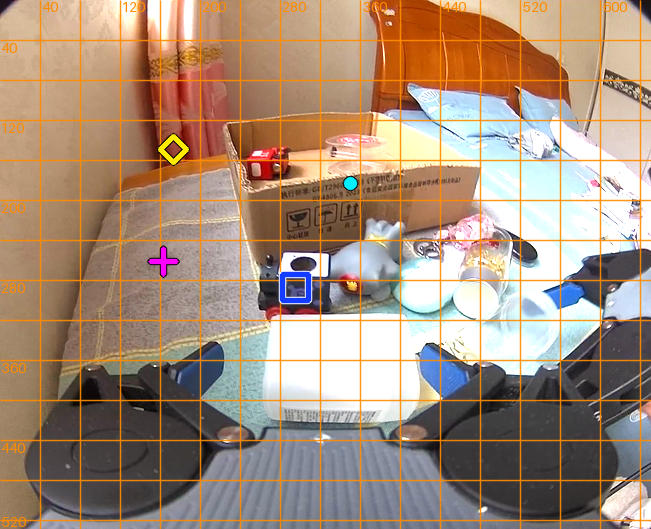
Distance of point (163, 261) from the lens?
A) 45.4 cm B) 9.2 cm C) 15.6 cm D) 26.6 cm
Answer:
D
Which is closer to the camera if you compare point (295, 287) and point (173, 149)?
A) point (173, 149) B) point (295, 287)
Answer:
B
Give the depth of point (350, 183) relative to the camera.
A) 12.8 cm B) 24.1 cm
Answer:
B
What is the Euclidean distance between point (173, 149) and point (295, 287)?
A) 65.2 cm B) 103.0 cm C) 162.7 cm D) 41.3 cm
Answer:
A
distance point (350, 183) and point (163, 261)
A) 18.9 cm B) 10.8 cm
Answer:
A
